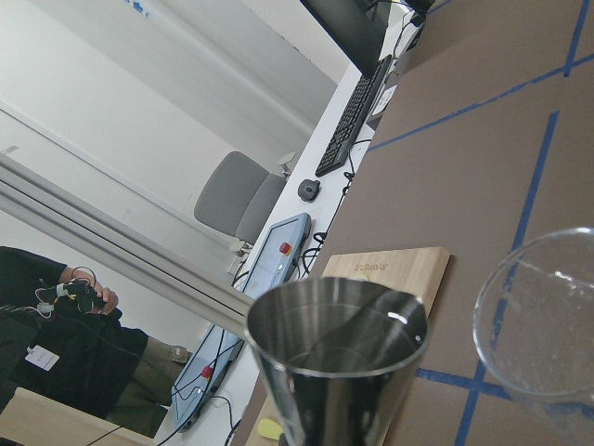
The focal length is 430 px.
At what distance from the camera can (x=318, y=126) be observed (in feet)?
5.254

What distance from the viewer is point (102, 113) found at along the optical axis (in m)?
2.454

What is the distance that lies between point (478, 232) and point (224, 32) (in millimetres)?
2300

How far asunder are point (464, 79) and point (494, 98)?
116 millimetres

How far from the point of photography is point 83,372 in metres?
1.441

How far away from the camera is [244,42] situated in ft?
7.949

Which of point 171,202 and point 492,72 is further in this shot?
point 171,202

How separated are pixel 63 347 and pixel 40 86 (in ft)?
5.203

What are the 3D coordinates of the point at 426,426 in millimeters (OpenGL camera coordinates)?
(120, -187, -401)

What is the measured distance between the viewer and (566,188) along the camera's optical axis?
1.378 feet

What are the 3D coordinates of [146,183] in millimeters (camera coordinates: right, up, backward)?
(-882, 245, -2519)

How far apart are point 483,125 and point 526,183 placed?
15.2 cm

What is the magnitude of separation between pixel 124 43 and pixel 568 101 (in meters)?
2.632

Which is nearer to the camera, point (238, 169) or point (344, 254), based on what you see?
point (344, 254)

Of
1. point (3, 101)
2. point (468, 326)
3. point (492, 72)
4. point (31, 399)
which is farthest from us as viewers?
point (3, 101)

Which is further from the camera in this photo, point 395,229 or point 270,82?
point 270,82

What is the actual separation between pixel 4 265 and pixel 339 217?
1.279 m

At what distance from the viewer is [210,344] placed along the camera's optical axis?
1.193 m

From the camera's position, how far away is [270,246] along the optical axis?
123.3cm

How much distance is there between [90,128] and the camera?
7.929ft

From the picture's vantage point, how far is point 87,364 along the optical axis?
57.10 inches

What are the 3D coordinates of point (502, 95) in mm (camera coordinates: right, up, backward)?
(281, 179, -592)

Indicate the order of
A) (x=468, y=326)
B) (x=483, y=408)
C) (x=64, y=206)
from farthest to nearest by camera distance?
1. (x=64, y=206)
2. (x=468, y=326)
3. (x=483, y=408)
